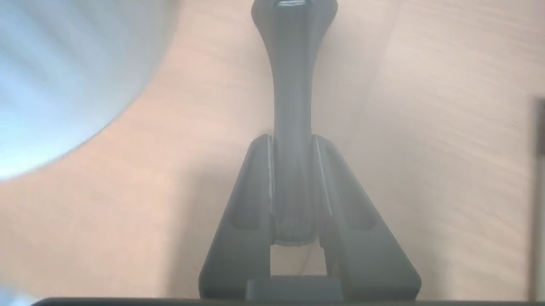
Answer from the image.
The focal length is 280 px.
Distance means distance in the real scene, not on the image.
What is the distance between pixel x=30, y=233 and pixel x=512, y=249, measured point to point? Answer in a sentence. The real-world distance between pixel x=30, y=233 and pixel x=512, y=249 is approximately 21.0 cm.
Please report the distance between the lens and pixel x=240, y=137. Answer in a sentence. Looking through the camera, pixel x=240, y=137 is about 13.9 cm away.
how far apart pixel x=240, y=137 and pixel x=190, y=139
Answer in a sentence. A straight line from pixel x=240, y=137 to pixel x=190, y=139 would be 2.4 cm long.
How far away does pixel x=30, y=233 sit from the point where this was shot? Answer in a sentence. Seen from the camera, pixel x=30, y=233 lies at a depth of 12.3 cm.
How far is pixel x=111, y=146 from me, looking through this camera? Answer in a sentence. Relative to the camera, pixel x=111, y=146 sits at a depth of 13.7 cm.
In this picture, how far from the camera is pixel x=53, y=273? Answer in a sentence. The distance from the camera to pixel x=53, y=273 is 11.8 cm.
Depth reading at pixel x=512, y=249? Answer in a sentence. The camera is separated from pixel x=512, y=249 by 11.9 cm.
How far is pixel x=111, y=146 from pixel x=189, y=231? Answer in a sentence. Pixel x=111, y=146 and pixel x=189, y=231 are 5.8 cm apart.
